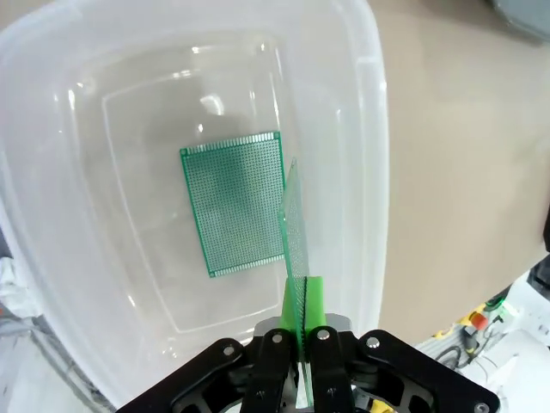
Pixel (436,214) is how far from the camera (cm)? About 34.7 cm.
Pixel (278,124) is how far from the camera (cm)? About 24.6 cm.
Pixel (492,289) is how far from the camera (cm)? About 48.9 cm.
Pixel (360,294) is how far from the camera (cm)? About 22.6 cm.
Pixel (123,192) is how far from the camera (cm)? About 22.8 cm.
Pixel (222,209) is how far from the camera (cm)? About 25.9 cm.
